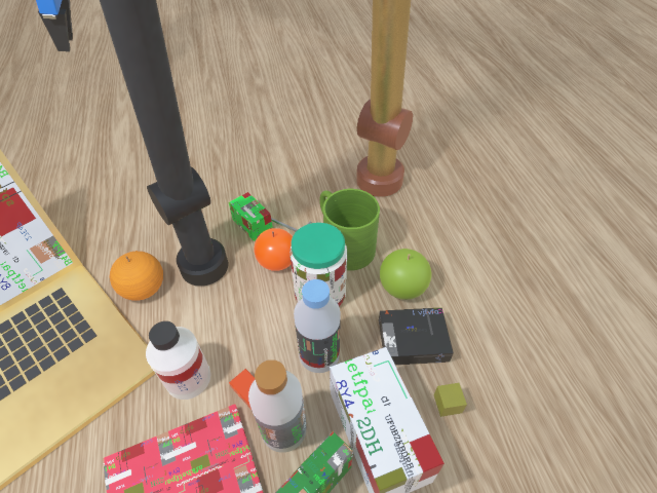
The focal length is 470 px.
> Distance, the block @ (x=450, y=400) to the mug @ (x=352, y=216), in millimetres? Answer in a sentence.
As the crow flies, the block @ (x=450, y=400) to the mug @ (x=352, y=216) is 309 mm.
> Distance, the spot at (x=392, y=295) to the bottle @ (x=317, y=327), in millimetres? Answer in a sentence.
As the crow flies, the spot at (x=392, y=295) to the bottle @ (x=317, y=327) is 168 mm.
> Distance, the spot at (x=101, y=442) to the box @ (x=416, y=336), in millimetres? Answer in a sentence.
As the crow flies, the spot at (x=101, y=442) to the box @ (x=416, y=336) is 403 mm.
